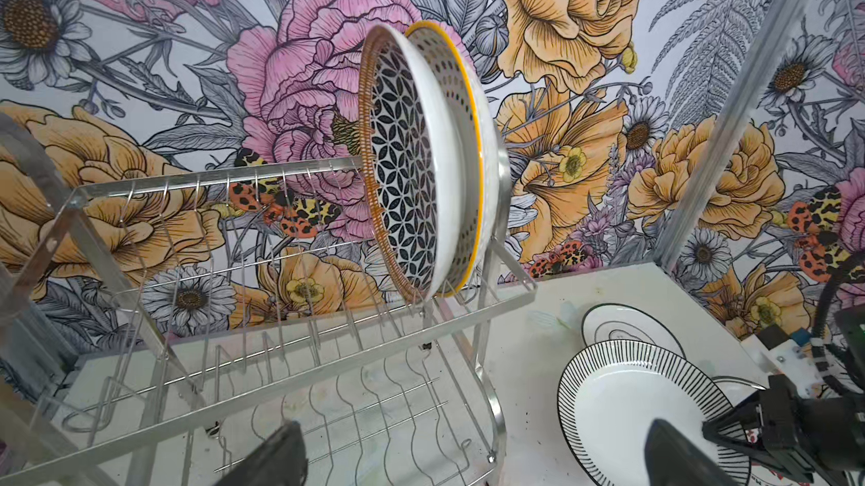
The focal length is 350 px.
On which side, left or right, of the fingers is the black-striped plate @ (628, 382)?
Pretty sure it's right.

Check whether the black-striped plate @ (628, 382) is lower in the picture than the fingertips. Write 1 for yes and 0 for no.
0.

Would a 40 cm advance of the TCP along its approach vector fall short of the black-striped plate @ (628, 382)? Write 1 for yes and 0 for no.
0

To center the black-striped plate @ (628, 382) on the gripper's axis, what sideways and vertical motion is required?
It's 20.8 cm right and 27.4 cm down in the gripper's frame.

